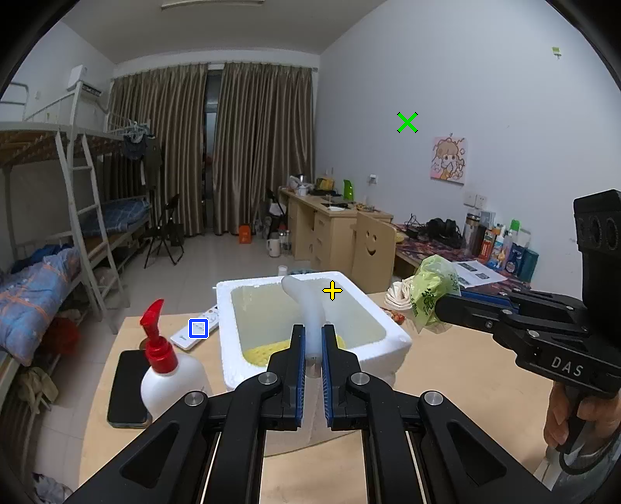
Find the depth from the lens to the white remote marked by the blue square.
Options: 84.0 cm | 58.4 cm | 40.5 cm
40.5 cm
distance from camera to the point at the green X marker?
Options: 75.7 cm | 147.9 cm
147.9 cm
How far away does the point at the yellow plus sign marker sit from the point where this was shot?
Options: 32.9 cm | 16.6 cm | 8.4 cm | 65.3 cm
32.9 cm
